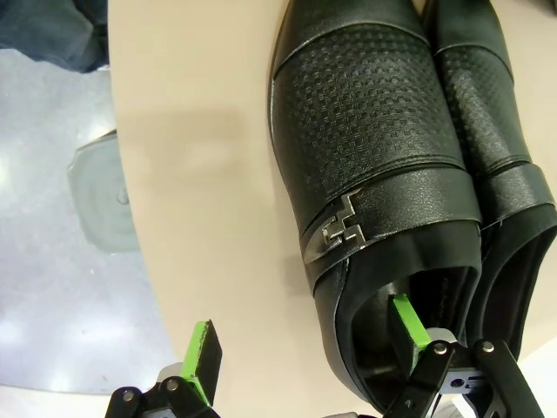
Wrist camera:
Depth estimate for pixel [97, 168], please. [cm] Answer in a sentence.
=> The distance between the lens and pixel [97, 168] is 59.7 cm.
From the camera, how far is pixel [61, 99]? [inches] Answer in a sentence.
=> The distance from the camera to pixel [61, 99] is 33.0 in.
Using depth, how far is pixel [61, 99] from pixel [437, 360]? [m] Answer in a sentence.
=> Between pixel [61, 99] and pixel [437, 360], the distance is 1.215 m.
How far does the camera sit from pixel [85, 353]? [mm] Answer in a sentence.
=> From the lens, pixel [85, 353] is about 1184 mm away.
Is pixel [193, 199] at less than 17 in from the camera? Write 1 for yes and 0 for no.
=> 1
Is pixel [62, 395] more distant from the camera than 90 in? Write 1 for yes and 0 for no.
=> 0
